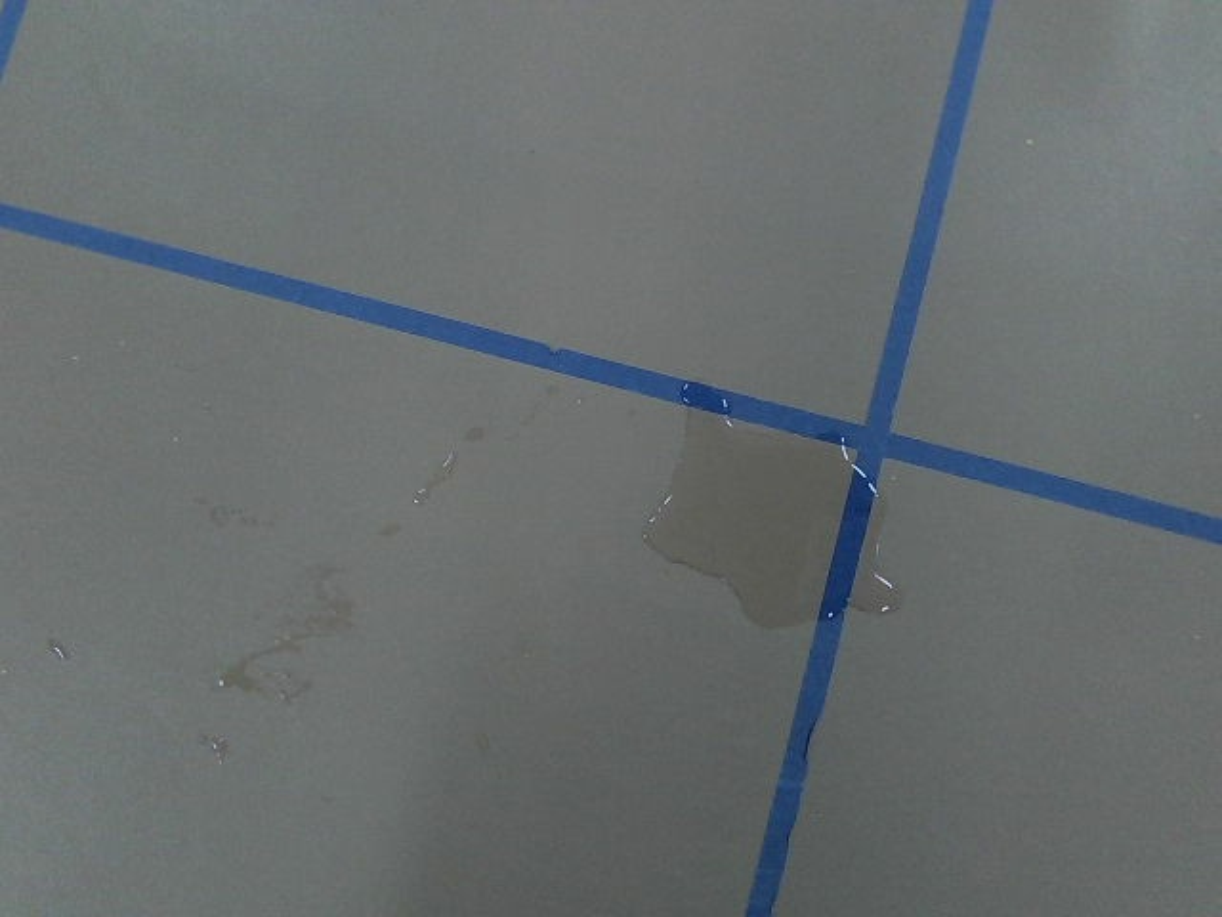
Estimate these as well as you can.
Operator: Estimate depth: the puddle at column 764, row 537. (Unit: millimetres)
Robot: approximately 349 millimetres
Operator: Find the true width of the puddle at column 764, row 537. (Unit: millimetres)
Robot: approximately 68 millimetres
